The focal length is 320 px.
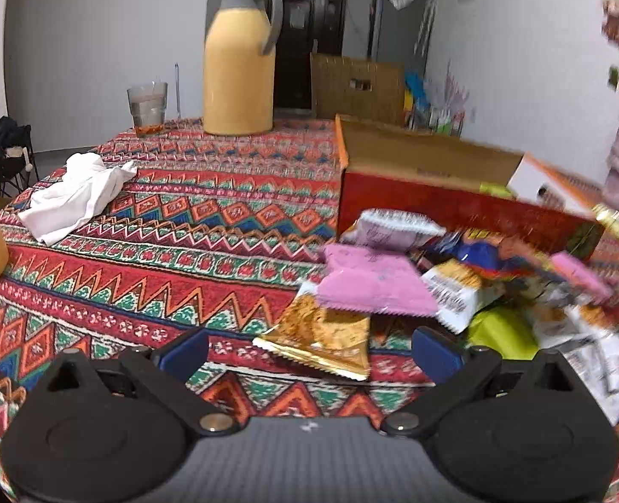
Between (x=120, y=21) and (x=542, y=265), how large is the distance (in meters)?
3.23

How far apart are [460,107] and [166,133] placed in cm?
200.9

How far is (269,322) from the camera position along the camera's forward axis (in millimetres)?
200

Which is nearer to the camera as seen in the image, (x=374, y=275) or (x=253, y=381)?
(x=253, y=381)

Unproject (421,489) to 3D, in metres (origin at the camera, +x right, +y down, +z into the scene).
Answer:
(0.018, 0.039, 0.039)

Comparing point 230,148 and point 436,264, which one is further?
point 230,148

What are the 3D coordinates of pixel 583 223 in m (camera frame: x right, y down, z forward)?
(0.292, -0.030, 0.245)

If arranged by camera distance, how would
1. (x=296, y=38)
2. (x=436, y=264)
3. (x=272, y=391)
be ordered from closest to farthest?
(x=272, y=391), (x=436, y=264), (x=296, y=38)

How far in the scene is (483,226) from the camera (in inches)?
10.21

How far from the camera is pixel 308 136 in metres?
0.57

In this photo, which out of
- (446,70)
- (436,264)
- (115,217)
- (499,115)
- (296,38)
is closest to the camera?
(436,264)

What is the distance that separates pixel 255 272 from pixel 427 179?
31.6cm

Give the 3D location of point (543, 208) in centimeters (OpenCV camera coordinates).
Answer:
(22.1, -4.1, 24.1)

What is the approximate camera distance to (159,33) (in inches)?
79.06

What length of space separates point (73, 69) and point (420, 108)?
3.20 metres

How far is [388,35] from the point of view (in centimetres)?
237.8

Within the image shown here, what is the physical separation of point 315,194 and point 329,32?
181.36 inches

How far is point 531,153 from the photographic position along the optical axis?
113.3 centimetres

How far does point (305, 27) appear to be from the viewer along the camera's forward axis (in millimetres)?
3750

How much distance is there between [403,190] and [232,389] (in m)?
0.19

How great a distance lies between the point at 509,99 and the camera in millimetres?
1268

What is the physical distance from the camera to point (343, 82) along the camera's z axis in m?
1.06
